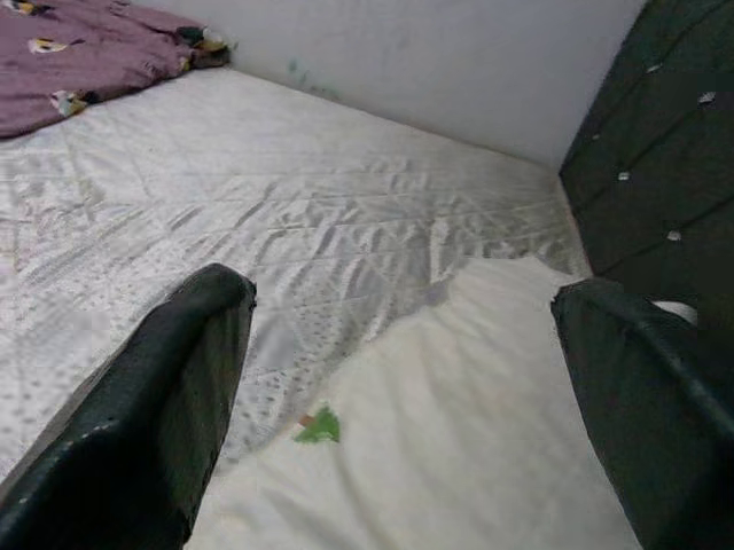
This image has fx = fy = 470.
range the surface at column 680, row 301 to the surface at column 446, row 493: 0.498 meters.
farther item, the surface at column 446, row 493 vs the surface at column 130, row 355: The surface at column 446, row 493.
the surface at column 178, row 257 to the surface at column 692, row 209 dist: 0.739 meters.
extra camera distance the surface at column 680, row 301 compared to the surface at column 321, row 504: 0.321 meters.
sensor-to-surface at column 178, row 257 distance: 0.674 meters.
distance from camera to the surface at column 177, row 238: 0.707 meters.
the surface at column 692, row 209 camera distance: 0.667 meters.
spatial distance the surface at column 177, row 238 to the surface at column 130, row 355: 0.693 meters.
